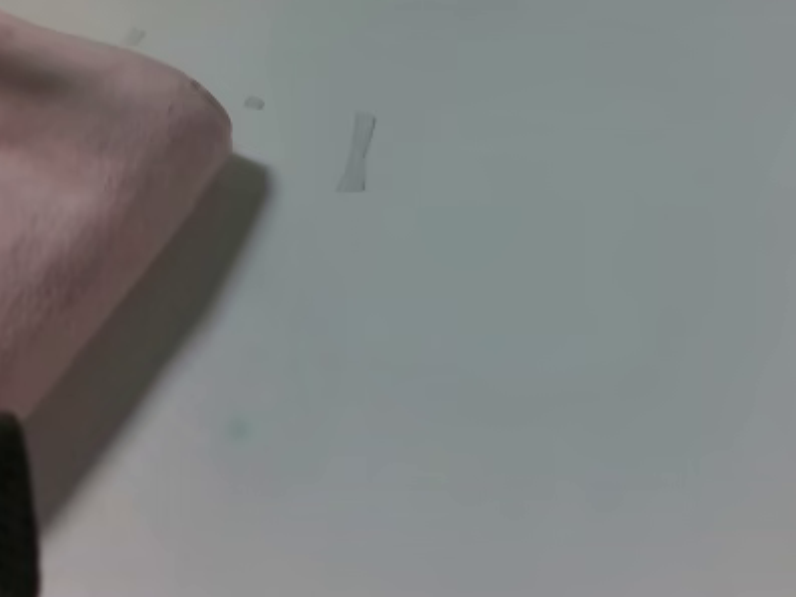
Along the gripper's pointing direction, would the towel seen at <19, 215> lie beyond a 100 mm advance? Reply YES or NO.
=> YES.
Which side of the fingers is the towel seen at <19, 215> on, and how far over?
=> 14.5 cm left.
